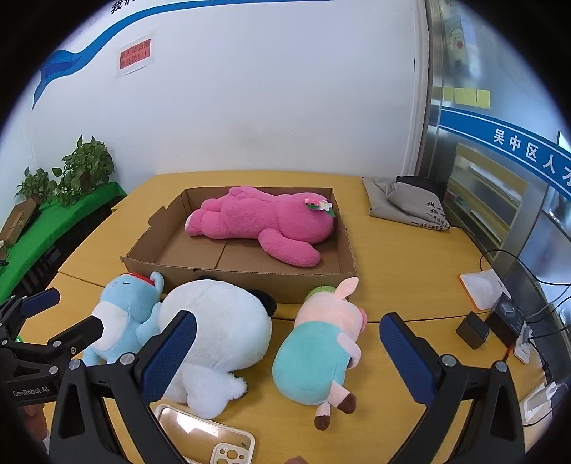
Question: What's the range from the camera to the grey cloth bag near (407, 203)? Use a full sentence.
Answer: Along the camera's viewing axis, the grey cloth bag near (407, 203) is 65.4 centimeters out.

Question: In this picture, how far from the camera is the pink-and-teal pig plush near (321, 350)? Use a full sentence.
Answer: From the lens, the pink-and-teal pig plush near (321, 350) is about 22.6 centimeters away.

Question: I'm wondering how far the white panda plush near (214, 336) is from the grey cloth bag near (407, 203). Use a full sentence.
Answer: The distance separating the grey cloth bag near (407, 203) and the white panda plush near (214, 336) is roughly 69.5 centimeters.

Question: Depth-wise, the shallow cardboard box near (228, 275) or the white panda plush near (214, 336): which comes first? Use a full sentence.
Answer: For the shallow cardboard box near (228, 275) versus the white panda plush near (214, 336), closer to the camera is the white panda plush.

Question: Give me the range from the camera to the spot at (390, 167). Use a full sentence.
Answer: The camera is separated from the spot at (390, 167) by 93.3 centimeters.

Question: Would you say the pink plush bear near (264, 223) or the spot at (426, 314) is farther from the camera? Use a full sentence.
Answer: When the pink plush bear near (264, 223) and the spot at (426, 314) are compared by camera distance, the farther is the pink plush bear near (264, 223).

